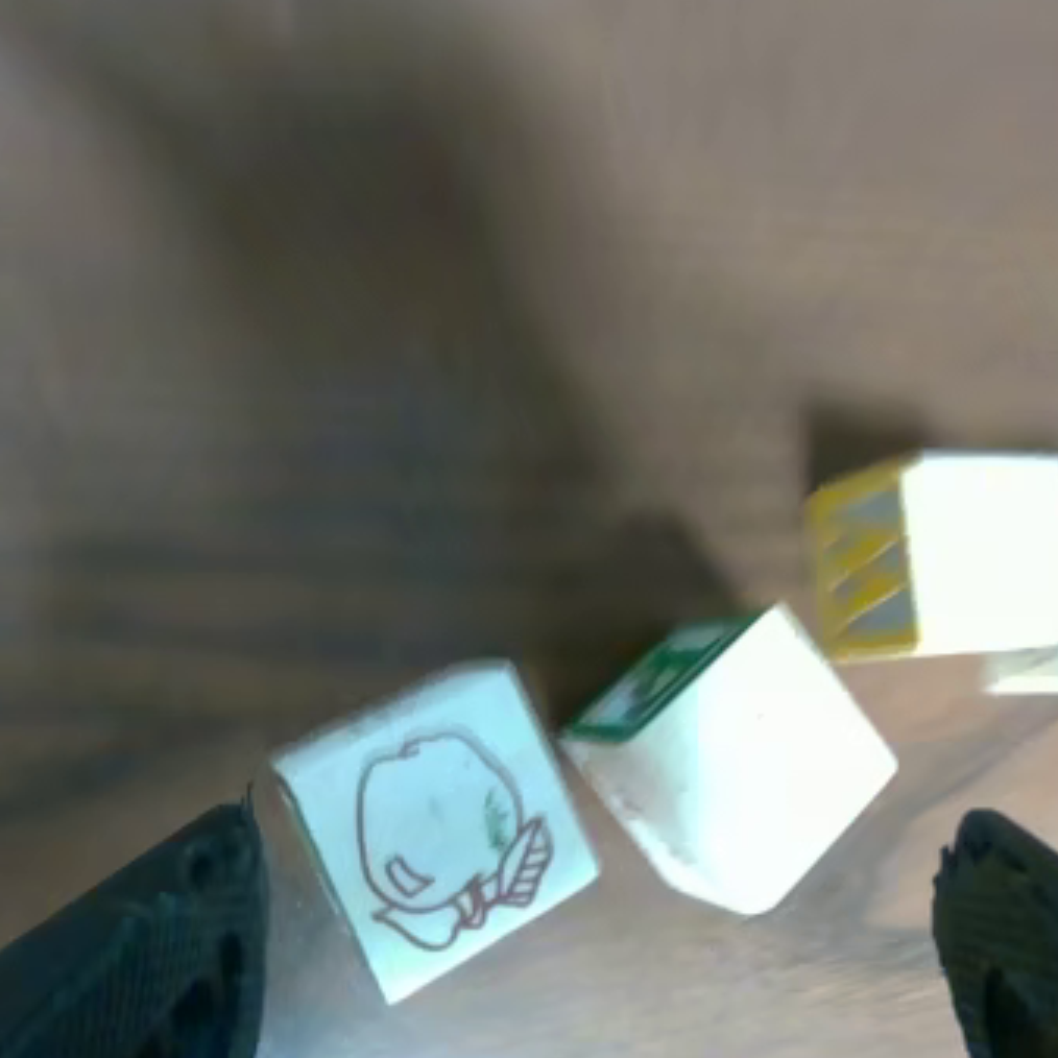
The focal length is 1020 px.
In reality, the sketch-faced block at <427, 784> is 30 millimeters wide.
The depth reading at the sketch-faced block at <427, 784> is 122 millimeters.
